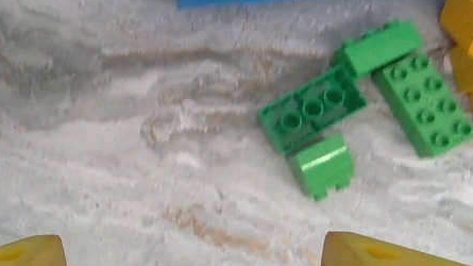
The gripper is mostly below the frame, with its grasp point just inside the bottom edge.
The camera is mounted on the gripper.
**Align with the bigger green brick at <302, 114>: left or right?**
right

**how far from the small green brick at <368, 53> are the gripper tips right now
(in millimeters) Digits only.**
213

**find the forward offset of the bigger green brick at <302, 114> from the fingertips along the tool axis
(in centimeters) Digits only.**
17.0

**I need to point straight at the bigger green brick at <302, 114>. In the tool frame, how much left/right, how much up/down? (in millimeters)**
72 to the right, then 53 down

